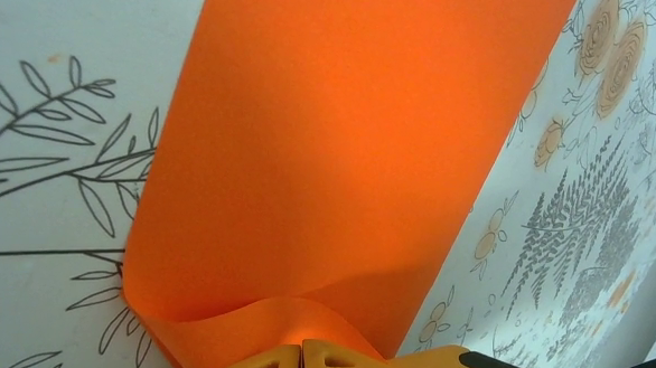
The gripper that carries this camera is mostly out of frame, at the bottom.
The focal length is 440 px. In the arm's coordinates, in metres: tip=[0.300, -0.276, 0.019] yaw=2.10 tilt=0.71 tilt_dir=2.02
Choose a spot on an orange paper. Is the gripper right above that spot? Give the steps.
Orange paper: at (361, 69)
Going straight down, the gripper lands at: (276, 339)
Offset right in the picture ≈ 0.023 m
Offset up in the picture ≈ 0.056 m
Picture right, in the arm's axes = (cos(yaw), sin(yaw)) = (cos(2.10), sin(2.10)) = (-0.505, 0.863)
Picture up, in the arm's axes = (-sin(yaw), cos(yaw)) = (-0.863, -0.505)
Move = offset right × picture right + offset up × picture up = 0.023 × (-0.505, 0.863) + 0.056 × (-0.863, -0.505) = (-0.060, -0.008) m
Target = tip + move = (0.300, -0.276) + (-0.060, -0.008) = (0.240, -0.284) m
Distance to move = √((-0.060)² + (-0.008)²) = 0.061 m
Lined up (within 0.02 m)? 0.061 ≥ 0.02, so no
